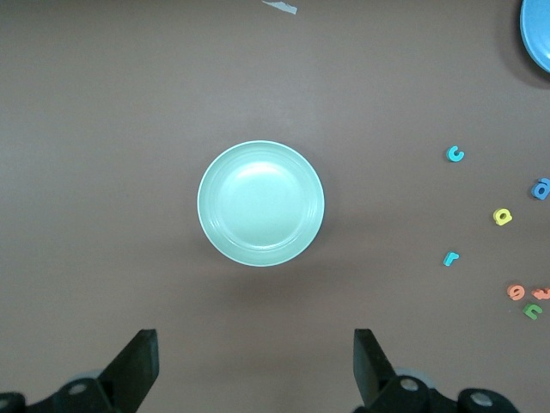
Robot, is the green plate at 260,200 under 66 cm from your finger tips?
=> yes
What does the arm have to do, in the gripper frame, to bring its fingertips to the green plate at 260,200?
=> 1.7 cm to the left, 4.6 cm up, 37.5 cm forward
